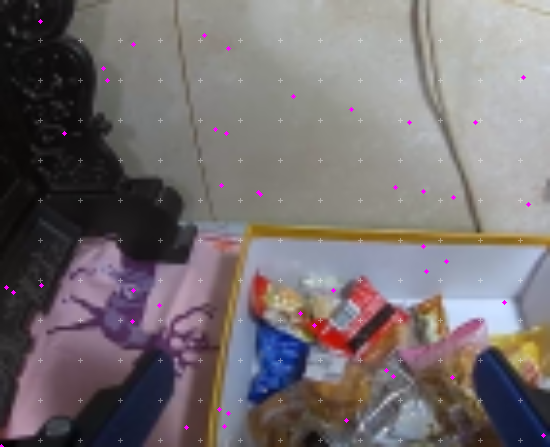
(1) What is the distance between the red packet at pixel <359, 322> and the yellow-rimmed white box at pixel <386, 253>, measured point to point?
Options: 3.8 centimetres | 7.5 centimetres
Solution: 7.5 centimetres
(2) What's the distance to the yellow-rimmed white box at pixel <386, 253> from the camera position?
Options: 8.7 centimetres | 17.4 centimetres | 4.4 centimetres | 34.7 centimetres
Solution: 34.7 centimetres
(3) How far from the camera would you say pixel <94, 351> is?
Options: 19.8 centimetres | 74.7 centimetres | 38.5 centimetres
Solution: 38.5 centimetres
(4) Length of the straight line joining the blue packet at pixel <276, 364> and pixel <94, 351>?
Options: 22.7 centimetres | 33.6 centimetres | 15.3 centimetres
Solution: 22.7 centimetres
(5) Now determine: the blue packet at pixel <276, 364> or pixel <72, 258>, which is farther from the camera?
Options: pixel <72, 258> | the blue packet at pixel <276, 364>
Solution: pixel <72, 258>
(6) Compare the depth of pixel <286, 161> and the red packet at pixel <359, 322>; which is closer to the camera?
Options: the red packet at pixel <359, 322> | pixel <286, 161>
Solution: the red packet at pixel <359, 322>
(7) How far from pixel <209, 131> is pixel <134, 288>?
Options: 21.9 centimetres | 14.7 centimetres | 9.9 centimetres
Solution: 21.9 centimetres
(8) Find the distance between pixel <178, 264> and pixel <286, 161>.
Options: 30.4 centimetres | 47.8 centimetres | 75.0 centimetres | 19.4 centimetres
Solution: 19.4 centimetres
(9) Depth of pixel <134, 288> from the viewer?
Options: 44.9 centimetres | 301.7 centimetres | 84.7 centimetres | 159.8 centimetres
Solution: 44.9 centimetres
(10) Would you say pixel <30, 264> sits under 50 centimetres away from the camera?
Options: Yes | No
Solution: Yes
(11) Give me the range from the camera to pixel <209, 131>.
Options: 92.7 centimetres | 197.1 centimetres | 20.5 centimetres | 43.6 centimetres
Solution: 43.6 centimetres
